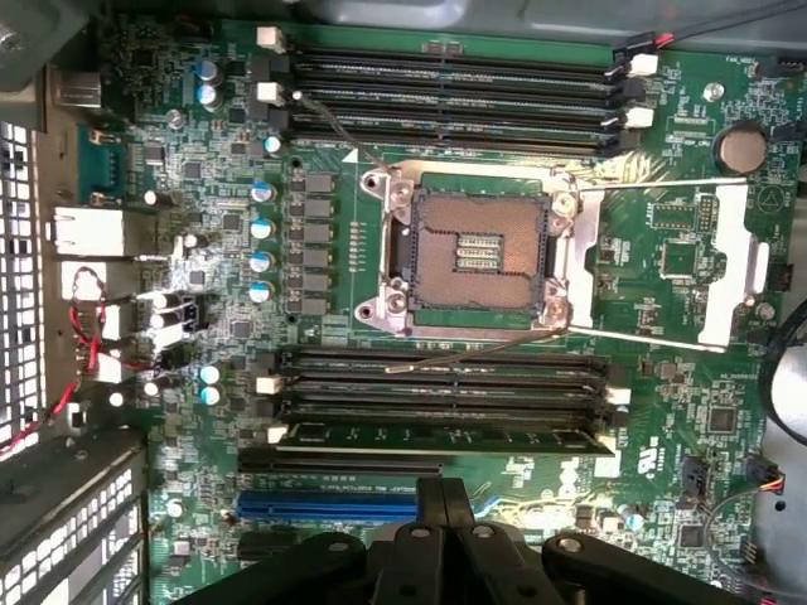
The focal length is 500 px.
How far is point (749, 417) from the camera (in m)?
0.232
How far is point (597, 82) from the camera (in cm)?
20.9
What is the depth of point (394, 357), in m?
0.219
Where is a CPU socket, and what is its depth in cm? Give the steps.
Pixel: (460, 251)
Edge pixels: (383, 247), (584, 257)
Span in pixels = sqrt((584 - 383)**2 + (257 - 247)**2) = 201 px
Real span ~ 8.5 cm
Depth = focal length * real span / span in pixels = 500 * 8.5 / 201 = 21.1 cm
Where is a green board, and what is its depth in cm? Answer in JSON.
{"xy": [657, 232], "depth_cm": 22.1}
